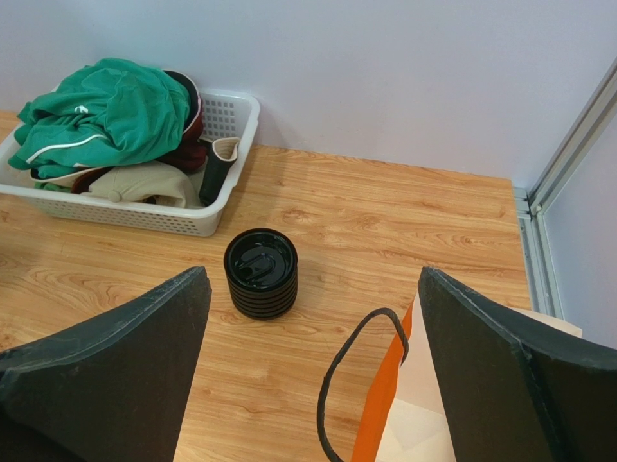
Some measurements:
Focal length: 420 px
In this image, the depth of the surface at (476, 301) is roughly 10.6 cm.
The camera depth at the surface at (277, 403) is 49.7 cm.
The estimated distance from the surface at (110, 362) to the surface at (277, 403) is 45.4 cm.
The actual distance between the surface at (527, 428) and the surface at (209, 165) is close to 53.1 cm.
The depth of the surface at (209, 165) is 56.1 cm.
Seen from the camera, the surface at (160, 174) lies at a depth of 54.1 cm.
In this photo, of the surface at (527, 428) and the surface at (538, 237), the one closer to the camera is the surface at (527, 428).
The distance between the camera and the surface at (110, 362) comes out to 8.0 cm.
